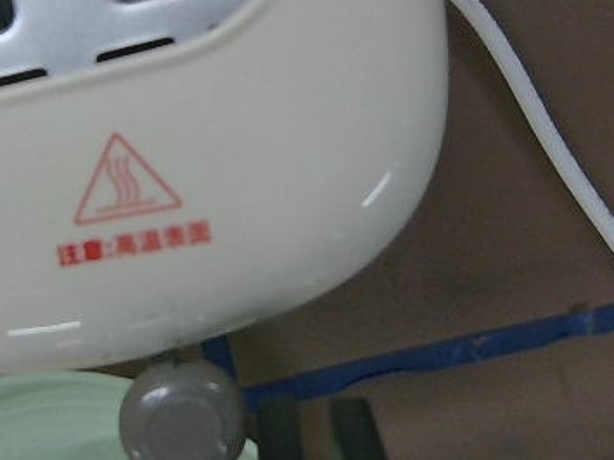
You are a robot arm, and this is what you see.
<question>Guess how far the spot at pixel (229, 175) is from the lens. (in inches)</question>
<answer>5.1</answer>
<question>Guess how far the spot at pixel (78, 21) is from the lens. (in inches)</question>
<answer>5.1</answer>
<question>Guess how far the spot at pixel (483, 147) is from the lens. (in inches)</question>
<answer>11.2</answer>
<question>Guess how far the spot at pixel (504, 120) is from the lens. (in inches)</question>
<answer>11.2</answer>
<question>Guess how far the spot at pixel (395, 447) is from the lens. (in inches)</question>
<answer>11.8</answer>
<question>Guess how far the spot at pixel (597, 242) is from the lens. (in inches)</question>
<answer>11.5</answer>
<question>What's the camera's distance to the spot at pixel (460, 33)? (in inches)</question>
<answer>11.0</answer>
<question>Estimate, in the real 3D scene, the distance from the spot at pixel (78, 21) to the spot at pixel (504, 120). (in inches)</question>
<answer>7.4</answer>
